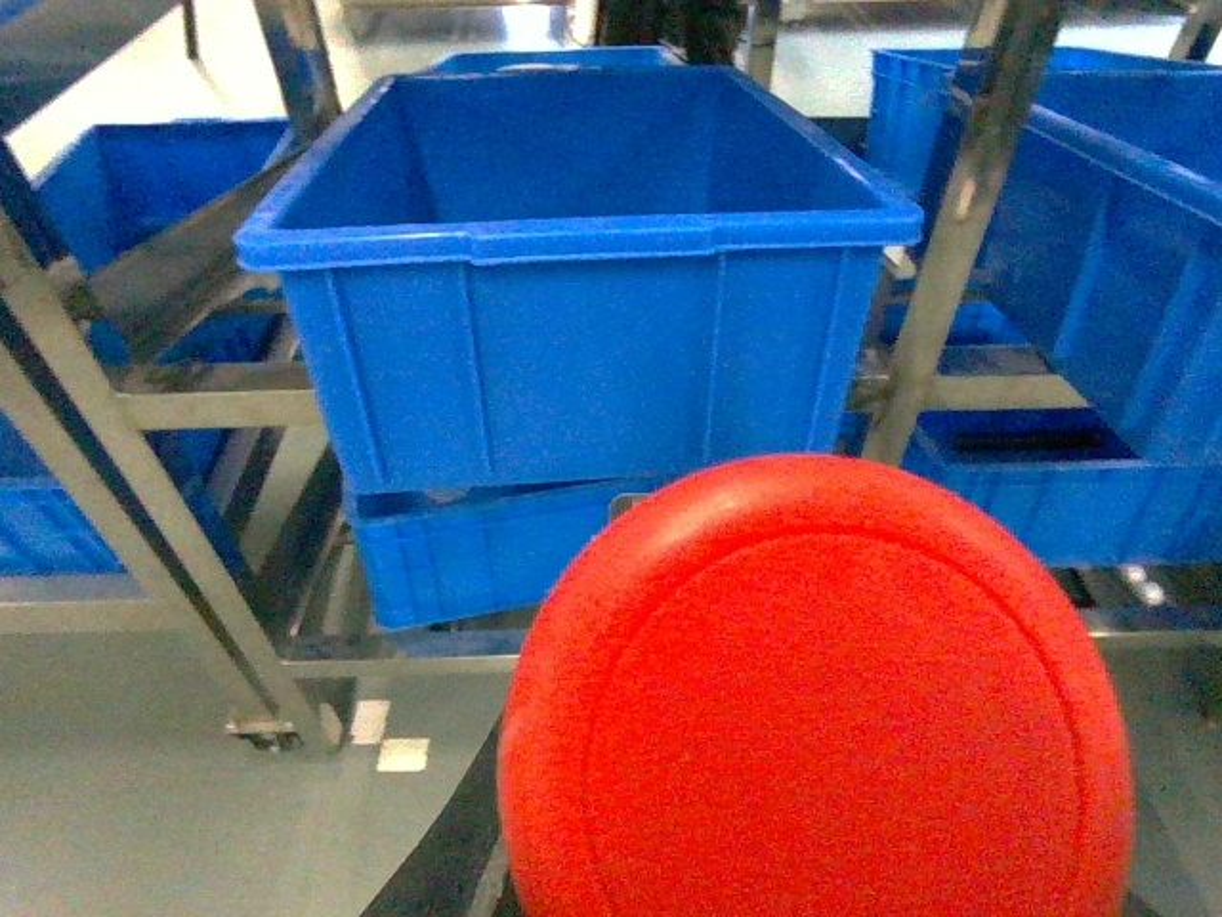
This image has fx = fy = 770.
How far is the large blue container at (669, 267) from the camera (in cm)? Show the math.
Actual size ~ 31.3 cm
Edges: (286, 290), (877, 255)
Apparent size = sqrt((877 - 286)**2 + (290 - 255)**2) = 592 px
Depth = focal length * actual size / apparent size = 770 * 31.3 / 592 = 40.7 cm
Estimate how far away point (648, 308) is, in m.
0.416
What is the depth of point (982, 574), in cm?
6.6
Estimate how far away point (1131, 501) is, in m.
0.964
